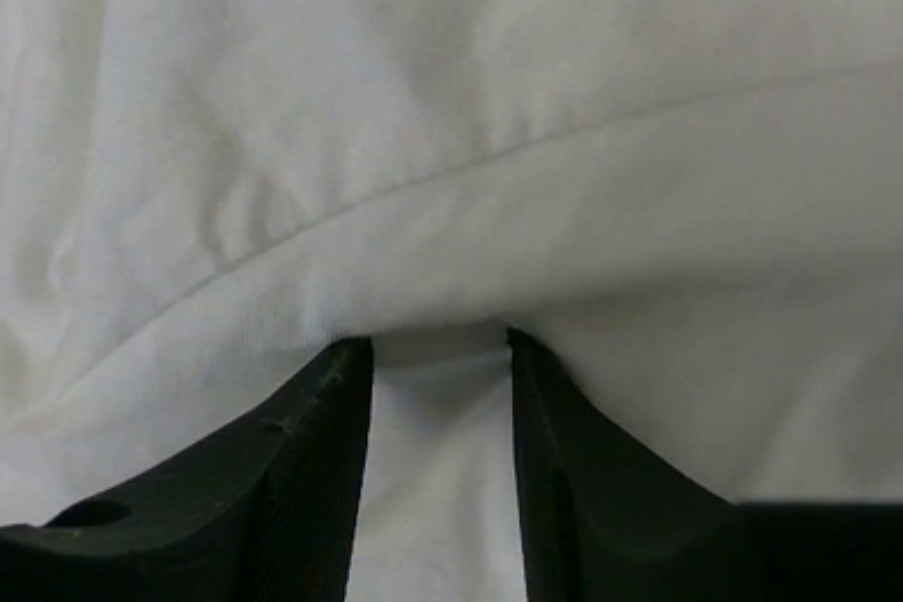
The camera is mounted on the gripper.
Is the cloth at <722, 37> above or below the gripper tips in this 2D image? Above
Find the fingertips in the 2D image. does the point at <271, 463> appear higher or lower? Lower
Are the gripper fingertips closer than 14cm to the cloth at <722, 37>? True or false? True
